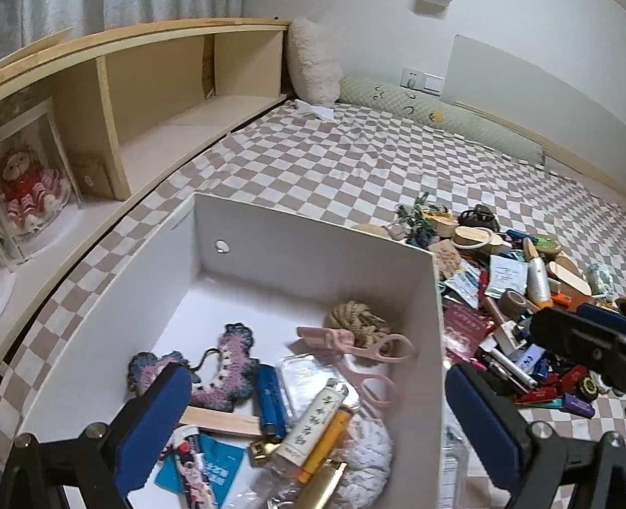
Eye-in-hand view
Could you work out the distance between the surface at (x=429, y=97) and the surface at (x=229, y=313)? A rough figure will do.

1.13 meters

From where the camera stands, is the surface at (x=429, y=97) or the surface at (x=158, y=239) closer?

The surface at (x=158, y=239)

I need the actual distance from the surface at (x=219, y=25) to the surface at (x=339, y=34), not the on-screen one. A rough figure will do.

0.73 meters

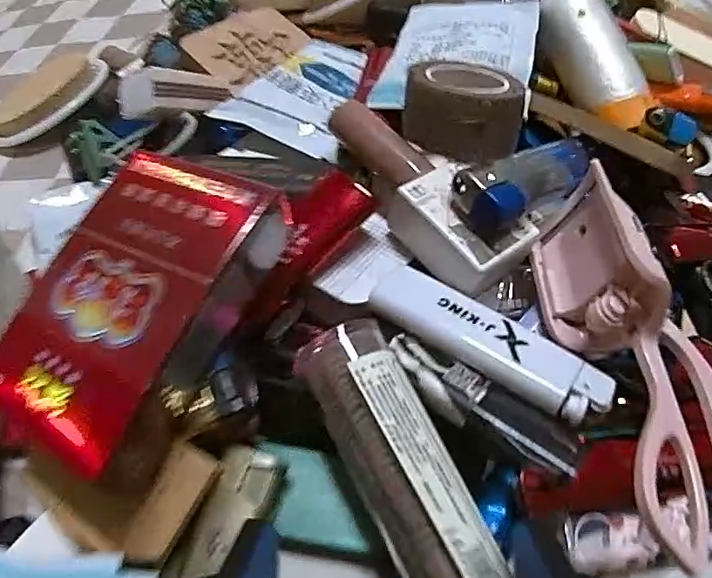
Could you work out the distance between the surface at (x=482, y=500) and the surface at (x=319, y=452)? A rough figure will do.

0.05 meters

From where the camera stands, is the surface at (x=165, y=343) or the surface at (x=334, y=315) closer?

The surface at (x=165, y=343)

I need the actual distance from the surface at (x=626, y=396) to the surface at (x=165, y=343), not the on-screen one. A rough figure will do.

0.14 meters

